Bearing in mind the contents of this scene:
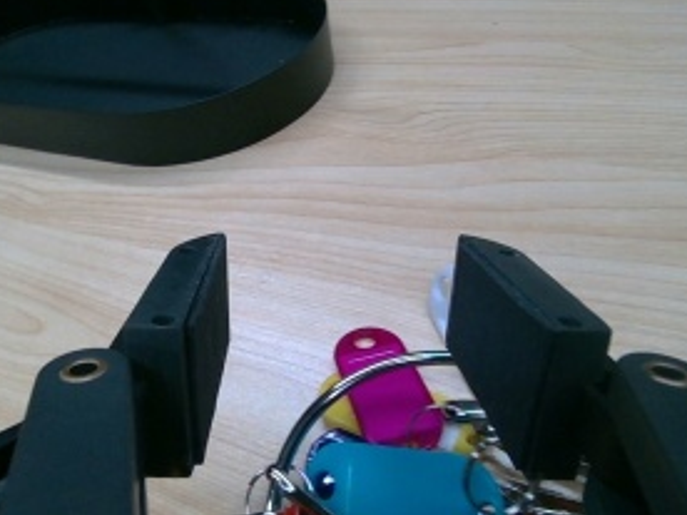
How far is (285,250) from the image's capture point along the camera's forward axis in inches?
8.11

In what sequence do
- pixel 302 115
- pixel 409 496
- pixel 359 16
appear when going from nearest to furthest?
pixel 409 496, pixel 302 115, pixel 359 16

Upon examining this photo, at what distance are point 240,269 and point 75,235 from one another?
8.2cm

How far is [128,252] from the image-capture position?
21.5cm

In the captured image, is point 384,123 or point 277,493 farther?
point 384,123

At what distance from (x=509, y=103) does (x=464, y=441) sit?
6.73 inches

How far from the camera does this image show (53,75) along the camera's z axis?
1.113 ft

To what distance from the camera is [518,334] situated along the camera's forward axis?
0.081 metres

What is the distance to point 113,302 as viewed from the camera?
196 mm

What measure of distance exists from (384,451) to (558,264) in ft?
0.318

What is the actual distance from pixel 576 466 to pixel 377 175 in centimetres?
16.4

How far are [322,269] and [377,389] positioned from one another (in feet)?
0.198

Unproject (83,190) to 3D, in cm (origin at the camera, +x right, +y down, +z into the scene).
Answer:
(-12.4, -3.2, 24.8)

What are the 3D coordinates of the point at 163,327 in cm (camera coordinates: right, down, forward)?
(-2.4, 0.9, 7.1)

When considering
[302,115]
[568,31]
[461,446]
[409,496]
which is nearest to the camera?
[409,496]

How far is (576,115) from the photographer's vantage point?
243 mm

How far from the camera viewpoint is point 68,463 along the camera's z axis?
0.051 metres

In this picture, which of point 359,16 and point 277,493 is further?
point 359,16

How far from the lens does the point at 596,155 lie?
224mm

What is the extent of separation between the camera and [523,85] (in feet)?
0.867

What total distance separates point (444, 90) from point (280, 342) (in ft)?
0.522

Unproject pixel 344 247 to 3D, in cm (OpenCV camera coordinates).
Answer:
(0.0, -0.4, 20.3)

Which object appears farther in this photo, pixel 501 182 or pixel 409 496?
pixel 501 182
